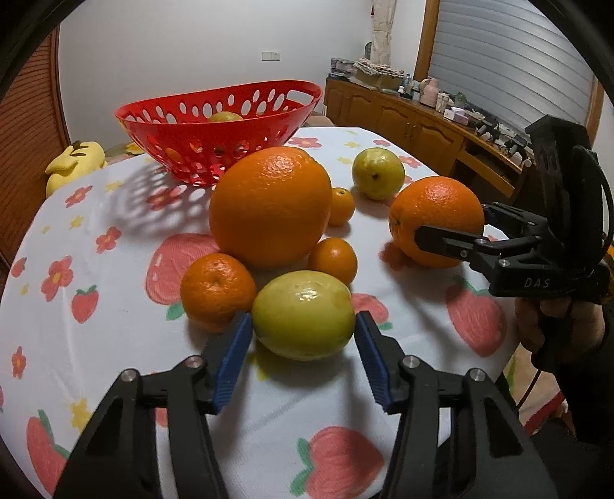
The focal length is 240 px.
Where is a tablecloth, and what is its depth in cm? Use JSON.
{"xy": [115, 345], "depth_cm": 11.2}
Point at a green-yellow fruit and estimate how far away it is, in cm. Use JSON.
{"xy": [303, 314], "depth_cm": 10.4}
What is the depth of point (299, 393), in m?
0.116
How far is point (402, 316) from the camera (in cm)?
15.7
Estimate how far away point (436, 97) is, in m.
1.229
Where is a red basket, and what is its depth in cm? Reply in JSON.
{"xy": [219, 127], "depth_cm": 15.3}
